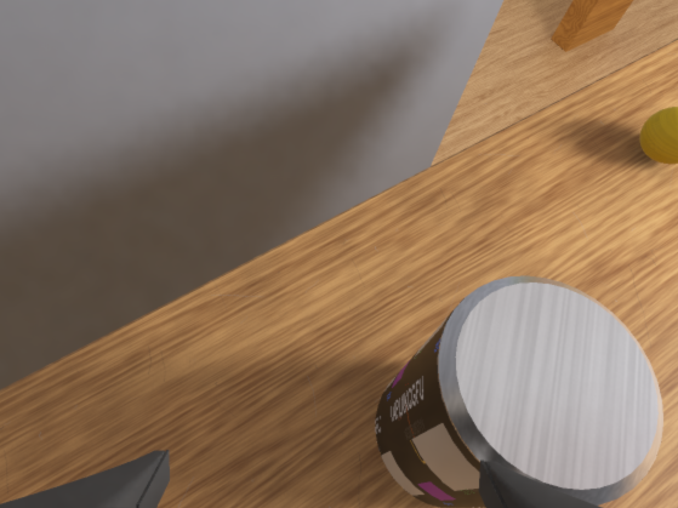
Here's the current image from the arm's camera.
Is the ball beyond where the jaws end up after a 40 cm advance along their pointing direction?
no
Is the point at [257, 496] beyond where the jaws end up after a 4 cm advance along their pointing direction?
yes
Is the point at [448, 357] beyond where the jaws end up after a 0.9 cm advance along their pointing direction?
yes
